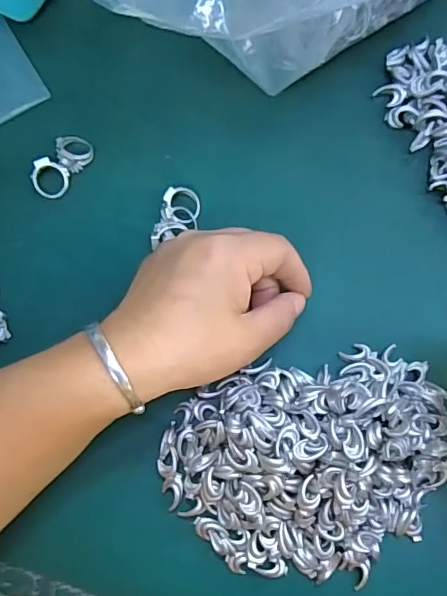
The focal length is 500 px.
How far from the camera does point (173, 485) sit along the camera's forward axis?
0.879ft

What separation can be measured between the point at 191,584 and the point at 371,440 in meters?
0.128

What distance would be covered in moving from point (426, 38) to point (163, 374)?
0.281 m

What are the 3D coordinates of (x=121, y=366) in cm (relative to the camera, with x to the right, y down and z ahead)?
(-4.8, 3.4, 23.2)

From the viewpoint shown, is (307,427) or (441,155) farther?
(441,155)

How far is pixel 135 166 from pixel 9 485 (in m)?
0.203

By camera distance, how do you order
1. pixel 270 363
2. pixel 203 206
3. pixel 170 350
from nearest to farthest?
pixel 170 350
pixel 270 363
pixel 203 206

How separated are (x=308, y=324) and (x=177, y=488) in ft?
0.402

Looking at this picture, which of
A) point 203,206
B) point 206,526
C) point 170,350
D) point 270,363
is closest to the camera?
point 170,350

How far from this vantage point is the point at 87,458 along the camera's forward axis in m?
0.272

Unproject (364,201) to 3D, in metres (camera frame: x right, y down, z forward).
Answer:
(0.087, -0.056, 0.319)

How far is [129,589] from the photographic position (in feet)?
0.838

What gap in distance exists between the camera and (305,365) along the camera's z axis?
0.290m

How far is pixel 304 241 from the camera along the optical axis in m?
0.308

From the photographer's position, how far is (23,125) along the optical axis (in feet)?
1.094

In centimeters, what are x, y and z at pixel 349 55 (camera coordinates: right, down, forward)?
(8.0, -14.8, 34.5)

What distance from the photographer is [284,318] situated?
0.270 metres

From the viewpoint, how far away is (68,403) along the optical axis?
228 millimetres

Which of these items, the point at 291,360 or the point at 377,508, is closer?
the point at 377,508

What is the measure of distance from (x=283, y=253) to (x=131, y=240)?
0.350 ft

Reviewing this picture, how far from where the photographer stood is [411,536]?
0.258 metres

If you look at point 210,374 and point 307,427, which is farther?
point 307,427

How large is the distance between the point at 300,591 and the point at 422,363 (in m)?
0.150
